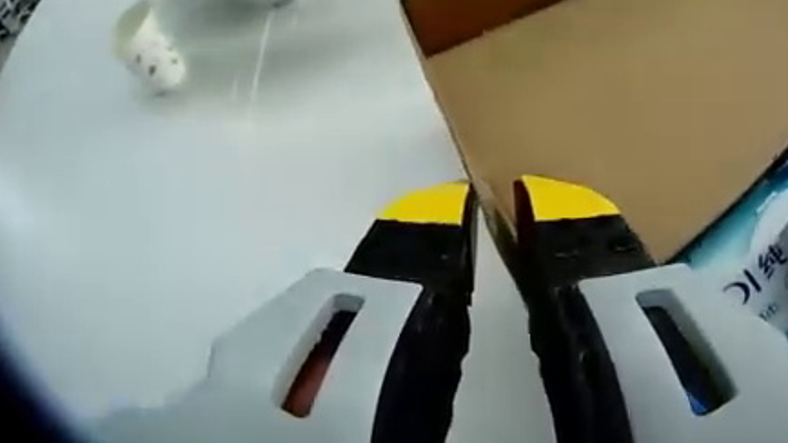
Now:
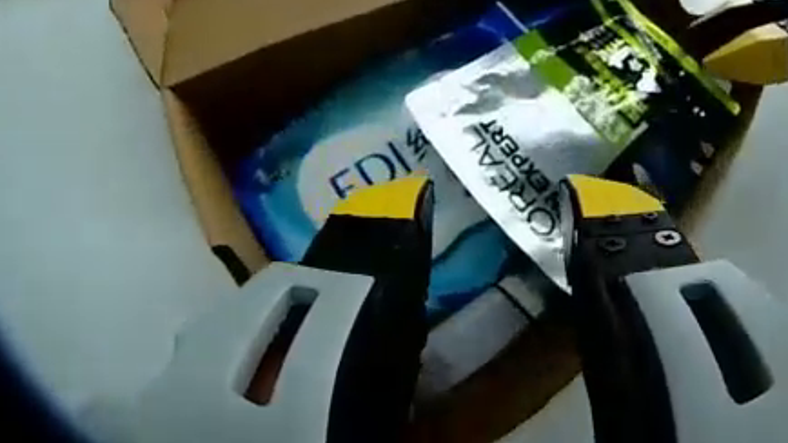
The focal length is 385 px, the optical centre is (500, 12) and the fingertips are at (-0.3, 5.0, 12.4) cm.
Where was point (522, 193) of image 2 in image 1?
out of view
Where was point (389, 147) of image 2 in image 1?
[744, 274]
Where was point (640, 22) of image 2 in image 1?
out of view
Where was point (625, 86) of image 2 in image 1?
out of view
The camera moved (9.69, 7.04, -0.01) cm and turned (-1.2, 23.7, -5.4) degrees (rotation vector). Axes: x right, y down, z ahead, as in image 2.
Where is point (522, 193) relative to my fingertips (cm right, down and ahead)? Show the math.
Match in image 1: out of view, so can't triangulate
Estimated depth ≈ 14.2 cm
Right of the camera ≈ 0.9 cm
Down from the camera ≈ 7.3 cm
Offset = (right, down, depth) - fingertips = (0.9, 7.3, 14.2) - (-0.3, 5.0, 12.4) = (1.2, 2.3, 1.8) cm
Between the fingers? no
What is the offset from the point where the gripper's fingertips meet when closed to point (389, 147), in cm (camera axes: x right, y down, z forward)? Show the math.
Match in image 1: (744, 274)
Lens distortion: too large to triangulate
Estimated depth ≈ 16.2 cm
Right of the camera ≈ -5.0 cm
Down from the camera ≈ 6.2 cm
Offset = (right, down, depth) - fingertips = (-5.0, 6.2, 16.2) - (-0.3, 5.0, 12.4) = (-4.7, 1.2, 3.8) cm
Between the fingers? no
